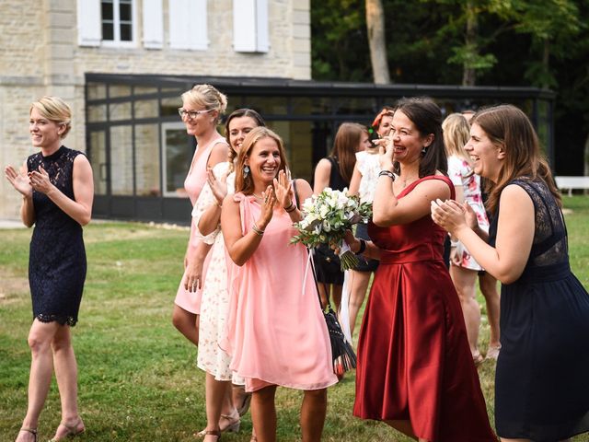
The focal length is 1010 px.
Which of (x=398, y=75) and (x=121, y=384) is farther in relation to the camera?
(x=398, y=75)

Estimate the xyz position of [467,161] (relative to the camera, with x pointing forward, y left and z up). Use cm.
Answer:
(775, -133, 46)

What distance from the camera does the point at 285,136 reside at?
2408 cm

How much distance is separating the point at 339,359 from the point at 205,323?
98 cm

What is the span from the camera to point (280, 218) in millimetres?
5117

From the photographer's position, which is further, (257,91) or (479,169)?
(257,91)

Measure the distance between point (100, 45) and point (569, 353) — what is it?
2284cm

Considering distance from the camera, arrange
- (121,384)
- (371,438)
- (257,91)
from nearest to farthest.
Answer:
(371,438)
(121,384)
(257,91)

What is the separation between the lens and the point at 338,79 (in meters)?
39.1

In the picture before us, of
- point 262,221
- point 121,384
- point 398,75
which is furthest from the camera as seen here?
point 398,75

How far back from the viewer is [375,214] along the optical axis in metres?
4.84

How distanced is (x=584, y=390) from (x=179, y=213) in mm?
18905

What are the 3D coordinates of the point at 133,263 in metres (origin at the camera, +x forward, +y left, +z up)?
(15.48, 2.47, -0.66)

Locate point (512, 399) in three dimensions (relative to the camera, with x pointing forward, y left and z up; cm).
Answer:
(420, -91, -74)

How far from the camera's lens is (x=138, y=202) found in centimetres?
2394

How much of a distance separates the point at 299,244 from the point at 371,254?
0.37 m

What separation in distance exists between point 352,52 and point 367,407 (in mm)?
34446

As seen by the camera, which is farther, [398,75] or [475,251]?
[398,75]

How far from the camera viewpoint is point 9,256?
16.4 meters

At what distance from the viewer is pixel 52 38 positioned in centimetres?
2506

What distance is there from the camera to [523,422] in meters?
4.16

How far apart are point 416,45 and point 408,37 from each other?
220cm

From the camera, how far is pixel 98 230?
21.3 m
